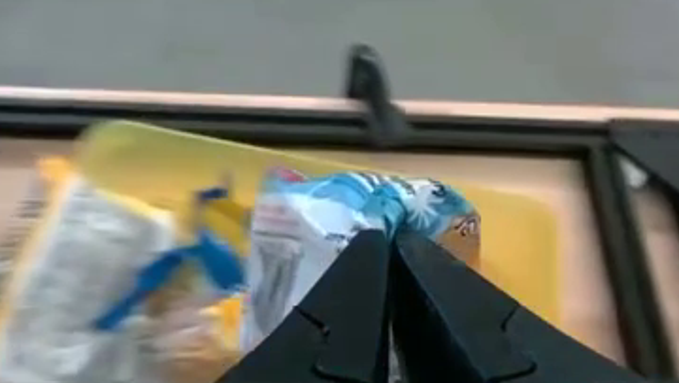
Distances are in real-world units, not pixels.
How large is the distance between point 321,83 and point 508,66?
48.6cm

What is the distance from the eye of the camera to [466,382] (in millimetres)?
65

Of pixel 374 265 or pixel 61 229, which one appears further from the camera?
pixel 61 229

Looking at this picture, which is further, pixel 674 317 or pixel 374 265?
pixel 674 317

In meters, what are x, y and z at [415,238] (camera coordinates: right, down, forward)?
(0.012, 0.008, 0.100)

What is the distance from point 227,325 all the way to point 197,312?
0.015 meters

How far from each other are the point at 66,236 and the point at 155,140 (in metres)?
0.072

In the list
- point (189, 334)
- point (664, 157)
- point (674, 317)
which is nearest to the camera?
point (189, 334)

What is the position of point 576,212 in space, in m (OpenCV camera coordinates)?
(0.149, 0.013, 0.386)

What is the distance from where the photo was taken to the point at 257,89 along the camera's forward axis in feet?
4.866

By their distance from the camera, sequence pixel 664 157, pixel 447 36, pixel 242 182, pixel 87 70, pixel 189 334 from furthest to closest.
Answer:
pixel 447 36 > pixel 87 70 > pixel 664 157 > pixel 242 182 > pixel 189 334

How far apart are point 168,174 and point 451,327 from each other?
0.897ft

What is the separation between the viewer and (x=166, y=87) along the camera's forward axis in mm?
1471

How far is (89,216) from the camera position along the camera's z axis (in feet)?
0.944

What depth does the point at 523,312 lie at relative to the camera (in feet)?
0.242

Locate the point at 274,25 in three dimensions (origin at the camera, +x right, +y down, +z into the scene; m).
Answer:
(-0.170, -0.435, 1.590)

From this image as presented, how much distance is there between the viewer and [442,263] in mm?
90

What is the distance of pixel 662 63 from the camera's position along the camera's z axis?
5.266 ft

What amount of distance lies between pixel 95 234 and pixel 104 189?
0.103ft

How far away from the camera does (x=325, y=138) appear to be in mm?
392

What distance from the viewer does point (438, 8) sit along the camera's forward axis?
1.658 m

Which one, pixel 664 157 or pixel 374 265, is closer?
pixel 374 265
